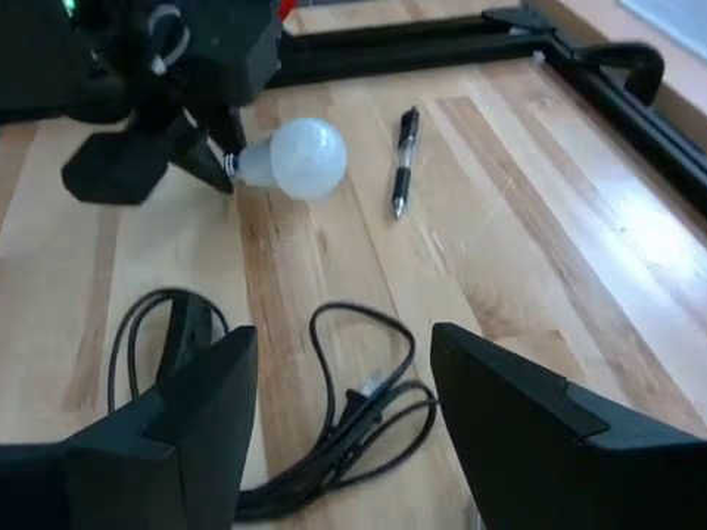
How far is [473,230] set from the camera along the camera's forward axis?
35.5cm

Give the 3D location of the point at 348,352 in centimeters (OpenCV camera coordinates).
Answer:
(-0.4, 5.2, 28.8)

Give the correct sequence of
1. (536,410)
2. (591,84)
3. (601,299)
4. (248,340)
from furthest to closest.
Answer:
1. (591,84)
2. (601,299)
3. (248,340)
4. (536,410)

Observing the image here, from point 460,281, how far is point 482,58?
30.0 cm

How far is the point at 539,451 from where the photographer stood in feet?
0.232

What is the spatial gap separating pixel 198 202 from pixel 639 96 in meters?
0.422

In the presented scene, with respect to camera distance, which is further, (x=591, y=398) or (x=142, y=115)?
(x=142, y=115)

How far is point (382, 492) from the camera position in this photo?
23.7cm

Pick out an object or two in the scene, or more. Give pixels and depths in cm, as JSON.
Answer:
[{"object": "pen", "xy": [405, 162], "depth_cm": 39.2}, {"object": "lightbulb", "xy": [293, 156], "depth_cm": 29.3}]

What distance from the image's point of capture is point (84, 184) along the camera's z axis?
24.9 cm

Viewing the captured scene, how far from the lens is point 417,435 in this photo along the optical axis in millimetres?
256

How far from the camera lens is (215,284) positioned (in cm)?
31.8

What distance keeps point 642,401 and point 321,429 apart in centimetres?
17.6

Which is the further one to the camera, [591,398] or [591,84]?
[591,84]

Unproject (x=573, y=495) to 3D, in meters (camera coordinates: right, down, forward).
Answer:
(0.028, 0.030, 0.064)

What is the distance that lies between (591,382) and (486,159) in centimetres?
20.1

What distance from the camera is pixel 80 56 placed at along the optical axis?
7.29 inches

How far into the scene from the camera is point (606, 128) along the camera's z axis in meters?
0.441
